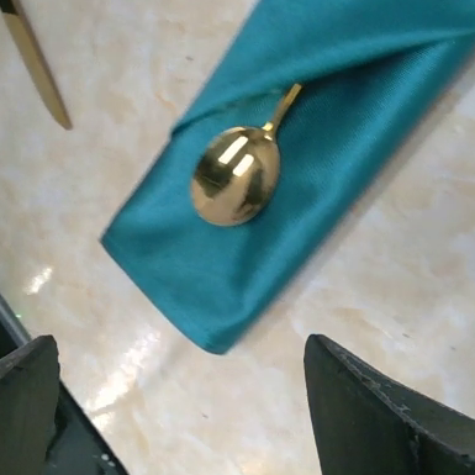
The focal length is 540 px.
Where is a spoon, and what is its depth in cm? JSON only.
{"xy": [236, 170], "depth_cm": 23.2}
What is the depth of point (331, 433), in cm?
12.1
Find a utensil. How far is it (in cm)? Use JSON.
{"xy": [19, 25], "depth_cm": 32.8}
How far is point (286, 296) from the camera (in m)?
0.250
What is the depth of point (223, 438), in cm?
28.3
